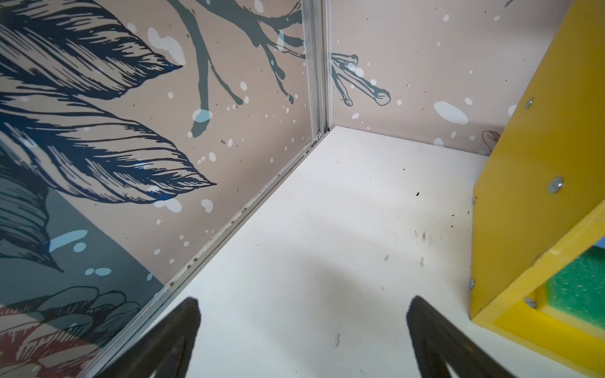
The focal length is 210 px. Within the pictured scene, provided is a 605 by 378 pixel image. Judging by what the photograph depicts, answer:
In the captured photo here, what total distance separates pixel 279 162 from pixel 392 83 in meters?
0.28

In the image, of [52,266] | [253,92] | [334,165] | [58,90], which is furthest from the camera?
[334,165]

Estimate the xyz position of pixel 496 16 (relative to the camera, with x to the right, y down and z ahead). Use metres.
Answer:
(0.287, -0.231, 0.313)

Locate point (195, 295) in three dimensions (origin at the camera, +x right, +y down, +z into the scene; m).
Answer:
(-0.129, 0.127, 0.260)

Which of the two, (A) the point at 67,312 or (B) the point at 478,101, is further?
(B) the point at 478,101

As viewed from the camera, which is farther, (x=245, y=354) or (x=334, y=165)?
(x=334, y=165)

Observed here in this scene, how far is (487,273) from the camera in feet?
0.66

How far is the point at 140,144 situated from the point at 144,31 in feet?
0.37

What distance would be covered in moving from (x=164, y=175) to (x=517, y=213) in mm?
381

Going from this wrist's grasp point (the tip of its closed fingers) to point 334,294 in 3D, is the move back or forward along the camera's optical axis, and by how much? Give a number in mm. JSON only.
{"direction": "forward", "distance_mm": 148}

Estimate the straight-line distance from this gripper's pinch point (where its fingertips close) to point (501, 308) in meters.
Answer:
0.19

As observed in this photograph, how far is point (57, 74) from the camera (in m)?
0.18

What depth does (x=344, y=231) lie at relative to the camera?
0.987ft

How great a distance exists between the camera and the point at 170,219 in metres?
0.30

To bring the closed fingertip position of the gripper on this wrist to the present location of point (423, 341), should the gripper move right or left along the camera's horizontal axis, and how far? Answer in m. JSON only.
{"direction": "right", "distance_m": 0.048}

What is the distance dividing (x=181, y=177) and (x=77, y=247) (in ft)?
0.41

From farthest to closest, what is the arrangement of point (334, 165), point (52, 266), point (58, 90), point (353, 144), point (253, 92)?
point (353, 144), point (334, 165), point (253, 92), point (52, 266), point (58, 90)

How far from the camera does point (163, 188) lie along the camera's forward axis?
0.28m

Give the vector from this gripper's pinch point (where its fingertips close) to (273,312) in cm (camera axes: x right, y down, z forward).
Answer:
(-3.0, 8.2, 14.2)

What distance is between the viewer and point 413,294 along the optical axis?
232 mm

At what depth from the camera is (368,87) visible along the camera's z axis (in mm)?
464

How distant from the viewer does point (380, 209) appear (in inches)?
12.65

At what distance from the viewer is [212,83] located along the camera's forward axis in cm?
30.3

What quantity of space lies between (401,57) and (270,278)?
42.8 centimetres

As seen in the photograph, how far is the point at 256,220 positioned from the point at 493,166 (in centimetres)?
33.1

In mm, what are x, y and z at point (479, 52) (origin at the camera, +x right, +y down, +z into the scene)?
(287, -199, 343)

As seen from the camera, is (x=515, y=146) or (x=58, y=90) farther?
(x=515, y=146)
